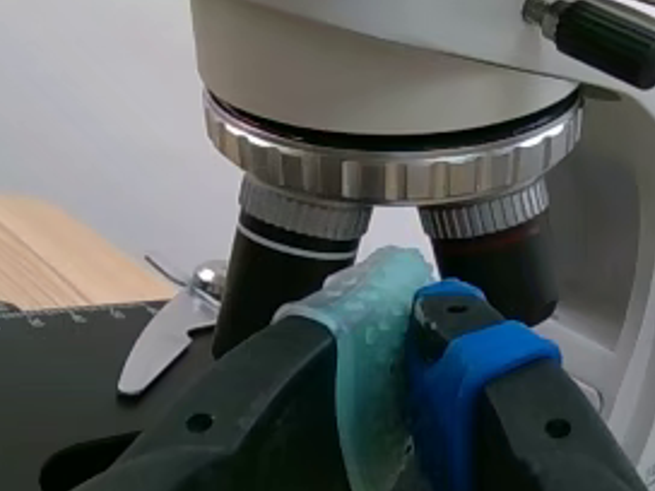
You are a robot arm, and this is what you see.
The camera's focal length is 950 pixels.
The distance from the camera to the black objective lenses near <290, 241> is 6.6 inches.
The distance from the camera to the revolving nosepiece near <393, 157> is 5.9 inches.
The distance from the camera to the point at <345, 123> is 5.8 inches.
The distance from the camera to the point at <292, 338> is 4.2 inches.
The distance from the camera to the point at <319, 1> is 5.1 inches.
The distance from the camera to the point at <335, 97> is 5.7 inches.
